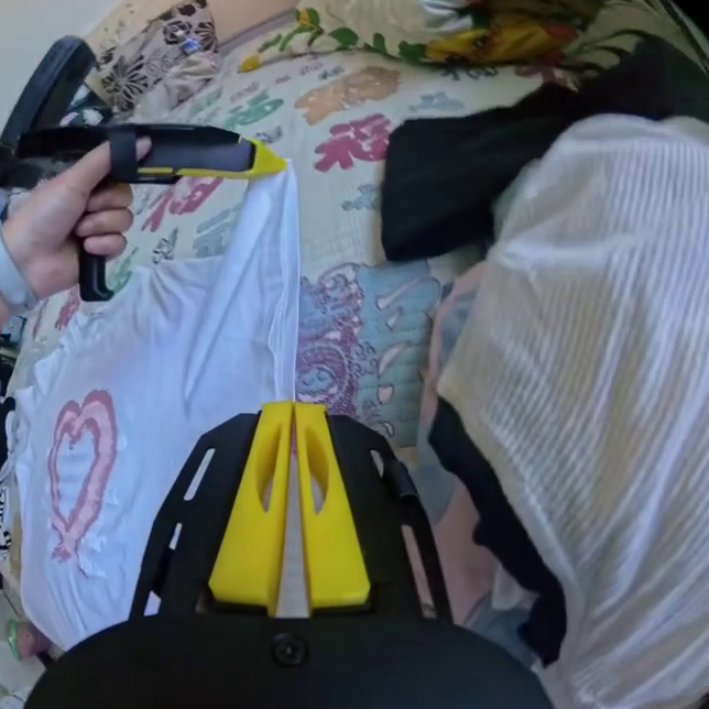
Q: The surface at (352, 139) to the surface at (534, 268), how far?
Options: 15.6 in | 7.9 in
A: 15.6 in
Q: From where this photo was taken, how far away is the surface at (44, 480)?
Options: 13.1 in | 5.5 in | 3.5 in | 8.5 in
A: 13.1 in
Q: Hey, which is nearer the camera, the surface at (534, 268) or the surface at (352, 139)?
Options: the surface at (352, 139) | the surface at (534, 268)
A: the surface at (534, 268)
Q: What's the length of the vector from the surface at (71, 517) to the surface at (465, 475)?
Options: 20.4 in | 30.4 in | 45.1 in | 13.8 in
A: 20.4 in
Q: Give me the depth of the surface at (131, 493).
Options: 6.9 in | 10.3 in | 4.7 in
A: 10.3 in
Q: What distance is the surface at (411, 178) from the camera at?
Options: 10.3 in | 20.5 in | 40.6 in | 5.2 in
A: 10.3 in
Q: Calculate the distance from the surface at (131, 493) to the surface at (44, 480).
Options: 6.8 in | 12.3 in
A: 12.3 in
Q: Which sits further from the lens, the surface at (465, 475) or the surface at (71, 517)?
Options: the surface at (71, 517) | the surface at (465, 475)
A: the surface at (71, 517)
